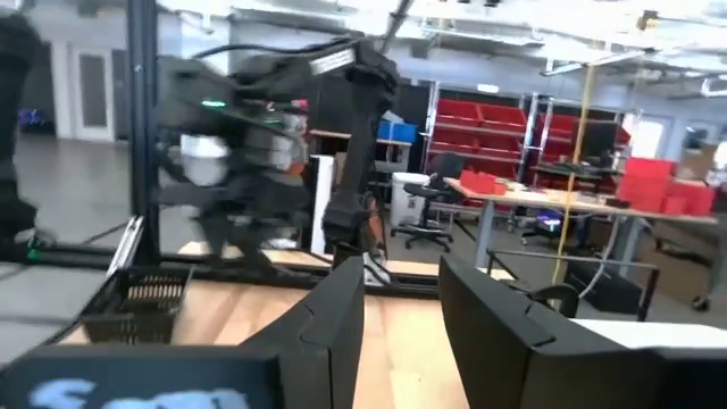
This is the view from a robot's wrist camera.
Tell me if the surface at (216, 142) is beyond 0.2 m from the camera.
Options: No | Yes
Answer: Yes
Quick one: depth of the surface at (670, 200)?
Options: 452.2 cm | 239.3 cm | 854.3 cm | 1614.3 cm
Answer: 239.3 cm
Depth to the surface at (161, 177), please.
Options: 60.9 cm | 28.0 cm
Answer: 60.9 cm
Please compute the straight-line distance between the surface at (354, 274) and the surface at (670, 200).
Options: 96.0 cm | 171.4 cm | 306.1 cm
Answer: 306.1 cm
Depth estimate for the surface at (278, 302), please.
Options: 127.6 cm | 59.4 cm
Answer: 59.4 cm
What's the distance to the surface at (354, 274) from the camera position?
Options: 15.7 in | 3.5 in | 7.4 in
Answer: 3.5 in
